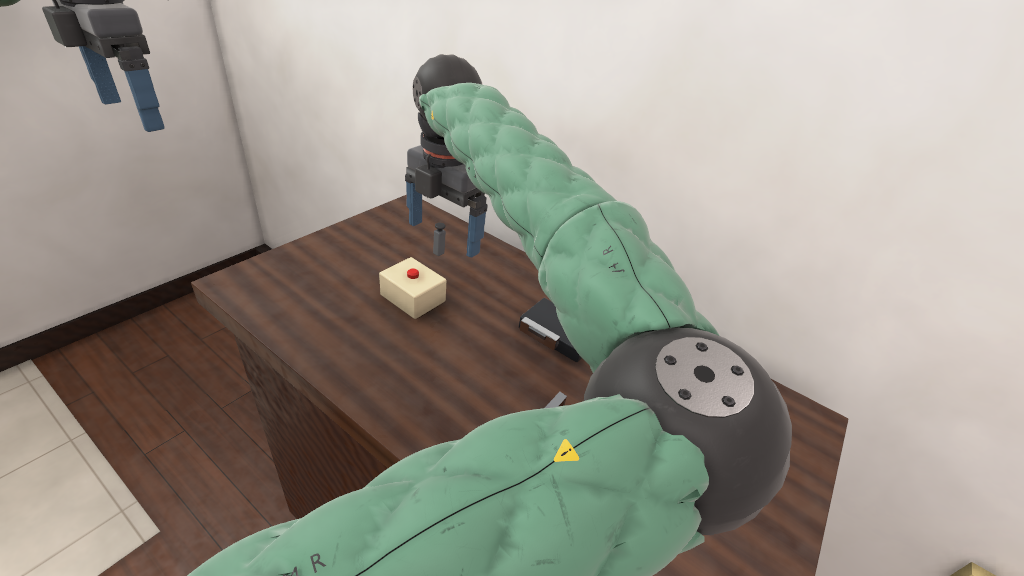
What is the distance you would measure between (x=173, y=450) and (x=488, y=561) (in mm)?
1771

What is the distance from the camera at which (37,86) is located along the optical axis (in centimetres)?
145.8

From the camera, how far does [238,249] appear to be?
2.231m

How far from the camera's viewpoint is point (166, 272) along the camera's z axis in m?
2.015

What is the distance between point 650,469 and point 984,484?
3.495 ft

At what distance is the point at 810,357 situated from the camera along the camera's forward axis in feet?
3.205

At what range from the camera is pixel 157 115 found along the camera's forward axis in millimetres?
602

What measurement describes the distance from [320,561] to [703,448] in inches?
6.97

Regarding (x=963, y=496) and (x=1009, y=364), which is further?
(x=963, y=496)

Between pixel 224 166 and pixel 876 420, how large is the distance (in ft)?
7.556

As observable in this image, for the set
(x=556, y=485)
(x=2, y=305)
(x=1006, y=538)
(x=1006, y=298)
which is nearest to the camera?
(x=556, y=485)

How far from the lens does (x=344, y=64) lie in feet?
4.700

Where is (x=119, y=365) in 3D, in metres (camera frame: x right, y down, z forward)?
(-1.438, 0.284, 1.785)

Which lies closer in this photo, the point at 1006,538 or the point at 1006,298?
the point at 1006,298

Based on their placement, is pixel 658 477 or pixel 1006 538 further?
pixel 1006 538

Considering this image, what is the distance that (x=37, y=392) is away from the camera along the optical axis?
65.01 inches

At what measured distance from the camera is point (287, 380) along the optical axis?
81.0 centimetres

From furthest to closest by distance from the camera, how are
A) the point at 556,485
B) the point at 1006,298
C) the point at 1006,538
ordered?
the point at 1006,538 → the point at 1006,298 → the point at 556,485

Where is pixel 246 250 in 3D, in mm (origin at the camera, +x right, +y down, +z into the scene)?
(-1235, -174, 2266)

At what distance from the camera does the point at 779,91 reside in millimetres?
812

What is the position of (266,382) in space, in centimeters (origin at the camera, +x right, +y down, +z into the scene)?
(-49.0, 18.9, 97.3)

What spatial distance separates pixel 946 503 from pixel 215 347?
2227 mm

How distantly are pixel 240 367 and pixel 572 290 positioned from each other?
1870mm
